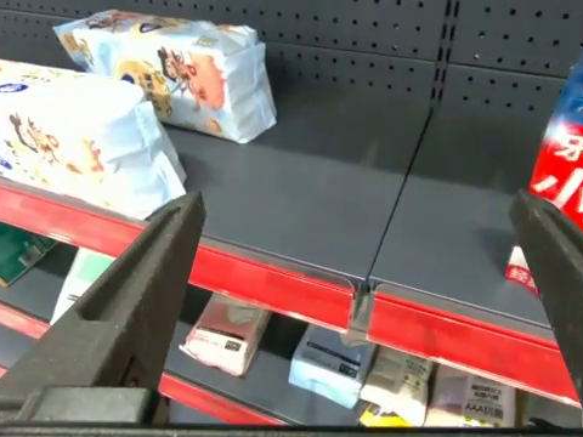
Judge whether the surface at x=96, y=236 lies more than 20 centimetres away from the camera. yes
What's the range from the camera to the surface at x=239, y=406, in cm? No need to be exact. 65 centimetres, roughly.
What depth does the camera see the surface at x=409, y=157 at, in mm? It's 411 millimetres away.
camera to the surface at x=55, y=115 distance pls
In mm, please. The depth is 311 millimetres.
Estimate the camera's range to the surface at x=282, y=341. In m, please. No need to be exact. About 0.71 metres.
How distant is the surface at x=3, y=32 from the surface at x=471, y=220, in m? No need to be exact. About 0.88 metres.
